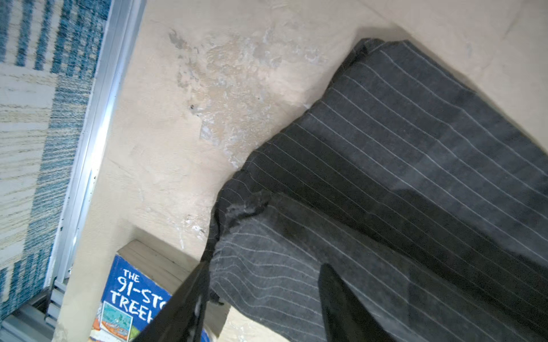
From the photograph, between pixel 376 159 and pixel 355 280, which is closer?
pixel 355 280

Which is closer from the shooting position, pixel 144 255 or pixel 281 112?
pixel 281 112

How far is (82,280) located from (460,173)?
423mm

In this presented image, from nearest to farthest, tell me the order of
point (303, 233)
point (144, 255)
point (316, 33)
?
point (303, 233)
point (316, 33)
point (144, 255)

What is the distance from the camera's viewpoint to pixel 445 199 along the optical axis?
162 mm

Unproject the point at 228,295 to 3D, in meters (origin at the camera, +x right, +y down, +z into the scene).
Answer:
(-0.031, 0.105, 0.165)

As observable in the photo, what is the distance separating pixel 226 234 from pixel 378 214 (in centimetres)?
13.2

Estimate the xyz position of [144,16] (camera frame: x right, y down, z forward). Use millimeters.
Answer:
(-105, -123, 169)

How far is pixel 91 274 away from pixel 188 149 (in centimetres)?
20.8

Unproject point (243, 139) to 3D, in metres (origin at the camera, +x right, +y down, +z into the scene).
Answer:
(-0.019, -0.023, 0.178)

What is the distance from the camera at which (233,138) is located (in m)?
0.179

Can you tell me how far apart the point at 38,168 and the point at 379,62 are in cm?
37.1

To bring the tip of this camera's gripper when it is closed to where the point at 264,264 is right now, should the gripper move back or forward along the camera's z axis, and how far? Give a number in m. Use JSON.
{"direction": "forward", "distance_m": 0.047}

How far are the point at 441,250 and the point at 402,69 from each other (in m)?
0.150

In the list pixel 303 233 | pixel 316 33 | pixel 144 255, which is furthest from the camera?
pixel 144 255

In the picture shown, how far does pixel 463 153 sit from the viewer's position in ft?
0.500

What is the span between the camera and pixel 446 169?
15.7cm

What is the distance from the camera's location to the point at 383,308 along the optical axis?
114 mm

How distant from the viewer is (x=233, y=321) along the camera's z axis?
22.2 cm

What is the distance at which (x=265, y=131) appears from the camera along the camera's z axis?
0.174 m

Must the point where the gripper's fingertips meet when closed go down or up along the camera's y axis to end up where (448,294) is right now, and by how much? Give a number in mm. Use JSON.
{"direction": "down", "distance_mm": 27}

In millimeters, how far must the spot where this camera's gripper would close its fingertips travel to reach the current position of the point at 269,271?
58

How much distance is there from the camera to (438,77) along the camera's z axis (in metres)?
0.142

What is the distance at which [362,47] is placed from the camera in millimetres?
146

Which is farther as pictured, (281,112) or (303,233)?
(281,112)

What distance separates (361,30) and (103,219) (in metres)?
0.311

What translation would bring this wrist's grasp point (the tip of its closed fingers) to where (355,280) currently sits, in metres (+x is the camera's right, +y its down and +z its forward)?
(0.056, 0.013, 0.020)
